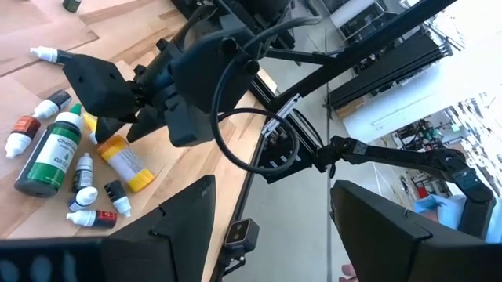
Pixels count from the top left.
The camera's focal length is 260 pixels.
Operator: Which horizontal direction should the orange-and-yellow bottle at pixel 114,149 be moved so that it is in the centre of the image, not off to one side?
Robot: right
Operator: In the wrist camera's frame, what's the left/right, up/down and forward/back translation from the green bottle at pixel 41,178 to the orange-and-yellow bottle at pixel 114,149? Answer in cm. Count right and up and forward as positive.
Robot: [+3.5, +2.8, +6.7]
